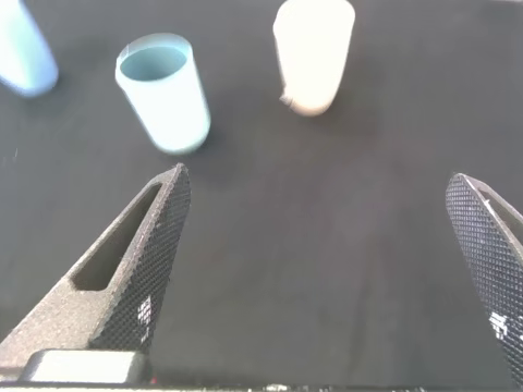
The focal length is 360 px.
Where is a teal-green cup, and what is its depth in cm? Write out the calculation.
Pixel: (166, 92)
Endpoints: (131, 104), (200, 84)
Span in pixels = √((200 − 131)² + (104 − 84)²) = 72 px
Real span ≈ 6.9 cm
Depth = focal length × real span ÷ span in pixels = 360 × 6.9 ÷ 72 = 34.5 cm
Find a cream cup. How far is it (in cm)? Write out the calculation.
Pixel: (313, 54)
Endpoints: (278, 58), (347, 58)
Span in pixels = 347 − 278 = 69 px
Real span ≈ 7.4 cm
Depth = focal length × real span ÷ span in pixels = 360 × 7.4 ÷ 69 = 38.6 cm
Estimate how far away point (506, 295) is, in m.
0.094
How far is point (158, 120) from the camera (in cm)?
35.4
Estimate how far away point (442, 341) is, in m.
0.291
